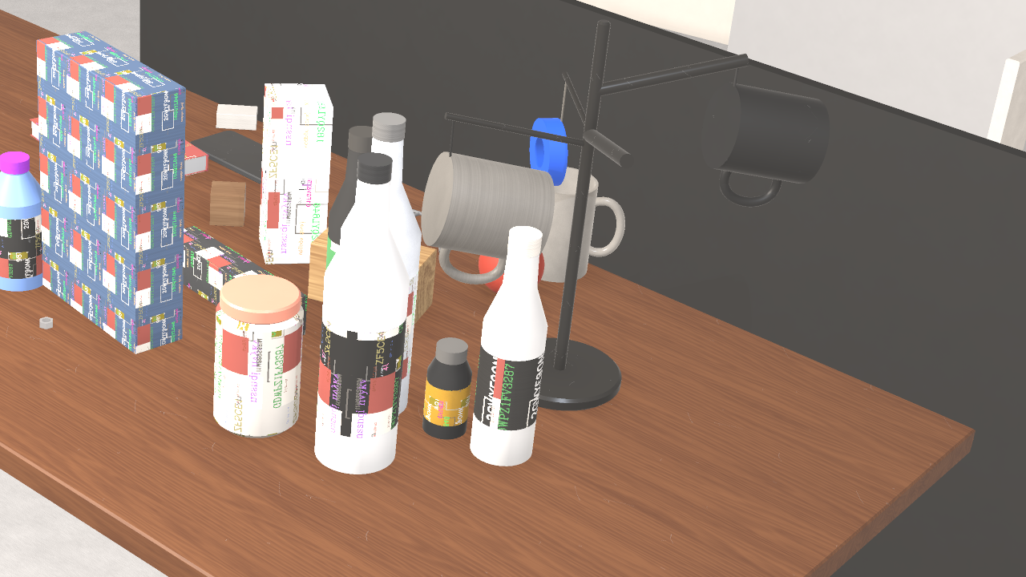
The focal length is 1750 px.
camera range to the cube located at 228,203 ... 6.7 feet
closer to viewer pixel 995,0 vs the block located at 236,117 ... the block located at 236,117
the bottle located at 511,358 camera distance ... 5.3 feet
the mug located at 482,209 observed depth ... 5.4 feet
more distant: pixel 616,94 or pixel 533,374 ... pixel 616,94
3D dist the block located at 236,117 to the bottle located at 511,358 ... 2.7 feet
depth reading for pixel 188,144 ... 7.2 feet
pixel 433,434 camera depth ... 5.5 feet
